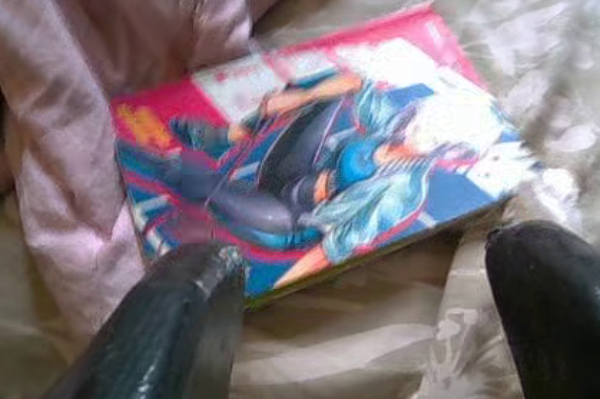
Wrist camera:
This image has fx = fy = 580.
From one end to the other, the comic book is roughly 213 millimetres.
The camera is separated from the comic book by 329 millimetres.
